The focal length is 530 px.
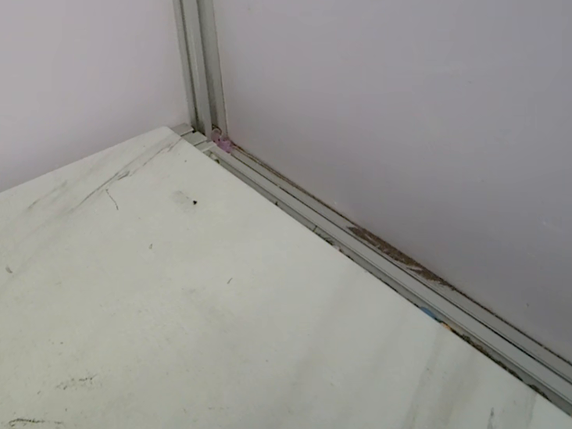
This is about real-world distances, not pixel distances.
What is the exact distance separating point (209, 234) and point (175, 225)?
3.1cm

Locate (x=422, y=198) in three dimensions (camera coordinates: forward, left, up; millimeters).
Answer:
(430, -91, 12)

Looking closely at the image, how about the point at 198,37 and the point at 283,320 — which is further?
the point at 198,37

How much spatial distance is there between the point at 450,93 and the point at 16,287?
32.6cm

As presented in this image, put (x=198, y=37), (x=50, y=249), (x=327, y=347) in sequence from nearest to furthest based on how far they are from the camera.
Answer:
(x=327, y=347) < (x=50, y=249) < (x=198, y=37)

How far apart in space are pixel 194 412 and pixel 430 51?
0.840 ft

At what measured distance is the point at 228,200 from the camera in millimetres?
451

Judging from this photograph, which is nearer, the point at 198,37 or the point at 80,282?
the point at 80,282

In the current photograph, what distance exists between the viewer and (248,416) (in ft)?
0.964

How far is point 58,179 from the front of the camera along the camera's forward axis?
48.5cm

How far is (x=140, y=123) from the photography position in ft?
1.875

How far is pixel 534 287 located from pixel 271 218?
6.69 inches

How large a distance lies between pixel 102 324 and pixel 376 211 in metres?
0.244

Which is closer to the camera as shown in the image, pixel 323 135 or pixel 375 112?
pixel 375 112

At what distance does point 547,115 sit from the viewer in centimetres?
33.8

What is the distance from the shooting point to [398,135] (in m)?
0.424

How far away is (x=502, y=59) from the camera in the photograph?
343mm

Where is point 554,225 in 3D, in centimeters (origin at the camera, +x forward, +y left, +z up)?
(36.2, -14.5, -0.5)

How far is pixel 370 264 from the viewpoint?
0.414 meters

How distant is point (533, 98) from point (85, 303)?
29.5 cm

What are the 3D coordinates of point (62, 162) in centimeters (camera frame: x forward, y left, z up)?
(52.7, 24.0, 5.3)

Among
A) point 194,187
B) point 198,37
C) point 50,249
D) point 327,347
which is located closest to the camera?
point 327,347

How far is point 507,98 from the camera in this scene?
35.0 centimetres
